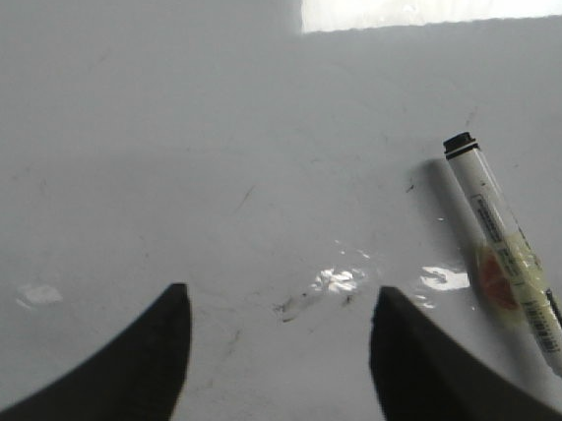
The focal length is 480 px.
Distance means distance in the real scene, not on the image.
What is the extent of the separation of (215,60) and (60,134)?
0.271 feet

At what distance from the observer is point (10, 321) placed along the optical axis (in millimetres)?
229

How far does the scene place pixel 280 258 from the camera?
233 millimetres

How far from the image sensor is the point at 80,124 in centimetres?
23.5

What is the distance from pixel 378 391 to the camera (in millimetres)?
112

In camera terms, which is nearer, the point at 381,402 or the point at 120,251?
the point at 381,402

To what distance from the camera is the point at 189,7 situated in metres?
0.240

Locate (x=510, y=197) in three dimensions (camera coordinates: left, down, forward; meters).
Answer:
(-0.112, -0.007, 0.239)

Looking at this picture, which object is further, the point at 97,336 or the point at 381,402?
the point at 97,336

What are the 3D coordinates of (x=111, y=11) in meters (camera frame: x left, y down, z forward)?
(0.085, -0.100, 0.239)

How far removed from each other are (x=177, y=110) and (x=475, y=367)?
19.0 centimetres

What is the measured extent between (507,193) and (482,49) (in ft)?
0.242

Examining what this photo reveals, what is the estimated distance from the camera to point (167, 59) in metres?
0.238

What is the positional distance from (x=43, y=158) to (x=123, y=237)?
5.4 centimetres

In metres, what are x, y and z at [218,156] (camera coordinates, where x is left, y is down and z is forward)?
(0.030, -0.026, 0.236)

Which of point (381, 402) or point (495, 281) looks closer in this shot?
point (381, 402)

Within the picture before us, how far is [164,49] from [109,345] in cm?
18.7

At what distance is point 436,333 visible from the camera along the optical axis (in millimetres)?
93

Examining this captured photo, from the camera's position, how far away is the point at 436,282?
23.5cm

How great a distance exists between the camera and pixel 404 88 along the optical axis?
9.47 inches

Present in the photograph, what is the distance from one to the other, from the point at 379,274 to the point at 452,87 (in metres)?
0.101
